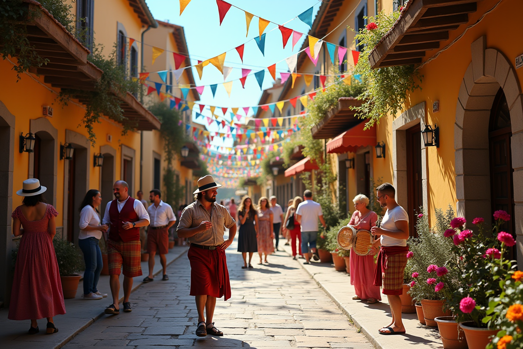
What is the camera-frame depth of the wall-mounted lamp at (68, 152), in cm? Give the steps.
Opposite edges: (68, 143), (68, 159)
True size across the view: about 32.8 cm
Apparent size = 159 - 143 = 16 px
Focal length: about 480 px
Depth = focal length * true size / apparent size = 480 * 32.8 / 16 = 984.0 cm
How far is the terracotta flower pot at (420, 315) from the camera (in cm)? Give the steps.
Opposite edges: (417, 304), (422, 324)
True size across the view: about 25.5 cm
Apparent size = sqrt((422 - 417)^2 + (324 - 304)^2) = 21 px
Depth = focal length * true size / apparent size = 480 * 25.5 / 21 = 582.9 cm
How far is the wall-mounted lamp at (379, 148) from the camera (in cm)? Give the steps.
Opposite edges: (382, 140), (382, 157)
True size across the view: about 36.2 cm
Apparent size = 157 - 140 = 17 px
Depth = focal length * true size / apparent size = 480 * 36.2 / 17 = 1022.1 cm
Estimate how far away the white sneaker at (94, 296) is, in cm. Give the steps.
Opposite edges: (83, 296), (102, 296)
True size across the view: about 30.9 cm
Apparent size = 102 - 83 = 19 px
Depth = focal length * true size / apparent size = 480 * 30.9 / 19 = 780.6 cm
